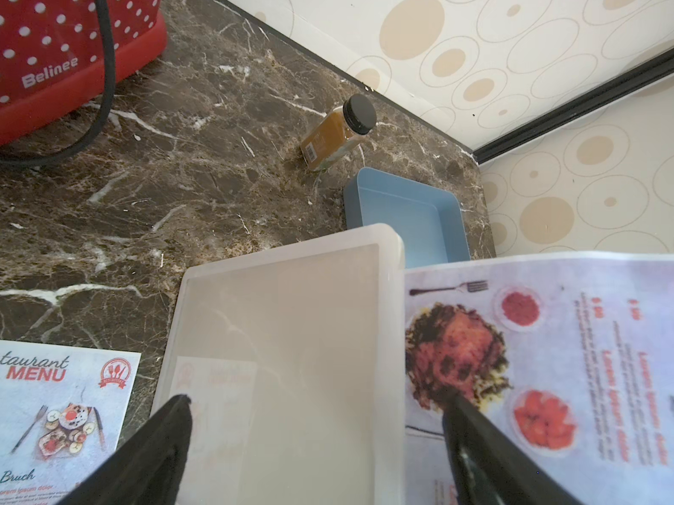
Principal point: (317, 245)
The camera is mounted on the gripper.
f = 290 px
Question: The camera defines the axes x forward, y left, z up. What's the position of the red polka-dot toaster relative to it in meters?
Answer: (0.175, 0.190, 0.113)

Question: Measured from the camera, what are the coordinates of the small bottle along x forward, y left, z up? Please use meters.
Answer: (0.331, -0.039, 0.137)

